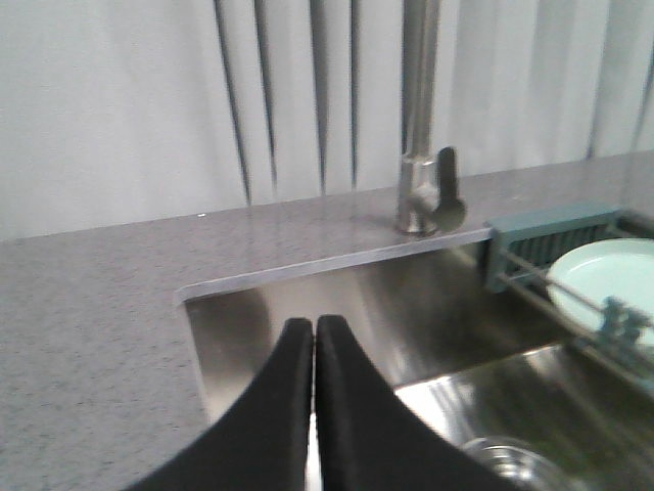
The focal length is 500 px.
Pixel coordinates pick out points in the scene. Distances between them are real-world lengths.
distance from the spot at (292, 97) to the spot at (29, 311) is roughly thirty-eight centimetres
Taking depth into account, the spot at (169, 345) and the spot at (275, 172) are thirty-two centimetres apart.
Given the spot at (158, 47) and the spot at (275, 172), the farther one from the lens is the spot at (275, 172).
The image puts the spot at (203, 109) at a depth of sixty-two centimetres.
The spot at (29, 311) is at a depth of forty-six centimetres.
Of the spot at (280, 432) and the spot at (169, 345), the camera is closer to the spot at (280, 432).
The spot at (292, 97) has a depth from the camera of sixty-five centimetres.
